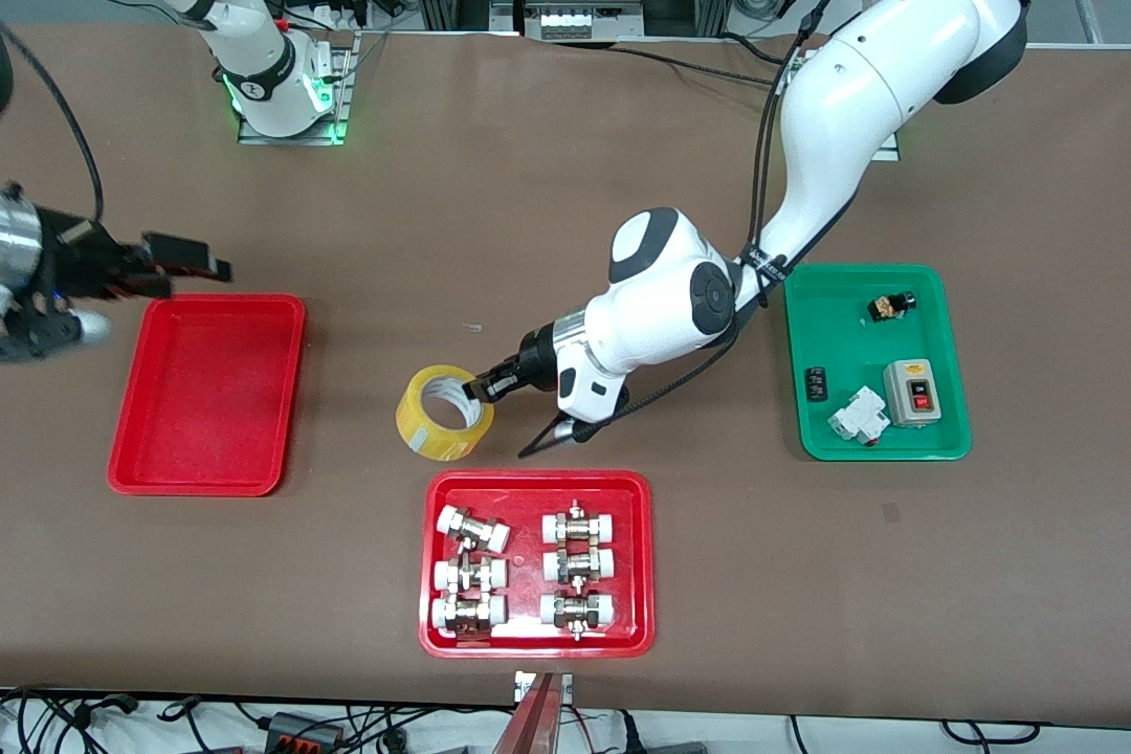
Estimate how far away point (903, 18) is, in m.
0.611
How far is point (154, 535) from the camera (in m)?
1.037
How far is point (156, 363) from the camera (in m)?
1.125
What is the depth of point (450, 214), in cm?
121.9
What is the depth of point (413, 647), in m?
0.974
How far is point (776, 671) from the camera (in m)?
0.977
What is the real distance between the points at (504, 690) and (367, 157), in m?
0.940
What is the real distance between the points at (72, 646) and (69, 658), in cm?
1.5
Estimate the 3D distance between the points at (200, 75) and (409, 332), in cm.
67.9
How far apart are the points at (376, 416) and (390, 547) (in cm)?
20.8
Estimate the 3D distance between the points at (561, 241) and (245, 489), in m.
0.653
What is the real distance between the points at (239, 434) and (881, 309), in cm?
106.5
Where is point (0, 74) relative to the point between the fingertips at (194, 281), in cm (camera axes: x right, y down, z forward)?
0.9, -10.5, -26.5
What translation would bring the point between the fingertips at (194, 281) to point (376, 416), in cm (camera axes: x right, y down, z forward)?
9.9, 16.6, 36.2
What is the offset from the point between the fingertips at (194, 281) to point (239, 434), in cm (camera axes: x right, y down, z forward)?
-11.6, 19.4, 35.2
